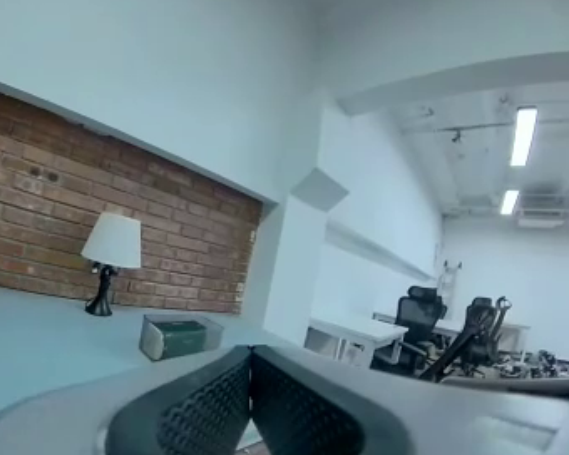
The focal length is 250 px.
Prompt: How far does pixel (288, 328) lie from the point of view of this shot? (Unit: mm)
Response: Roughly 1433 mm from the viewpoint.

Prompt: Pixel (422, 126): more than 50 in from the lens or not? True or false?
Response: True

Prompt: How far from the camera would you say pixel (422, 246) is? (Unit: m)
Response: Its depth is about 4.08 m.

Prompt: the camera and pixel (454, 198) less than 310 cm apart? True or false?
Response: False

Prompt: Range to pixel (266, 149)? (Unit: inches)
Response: About 53 in.

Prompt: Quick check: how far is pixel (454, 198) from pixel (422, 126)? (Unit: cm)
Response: approx 284 cm

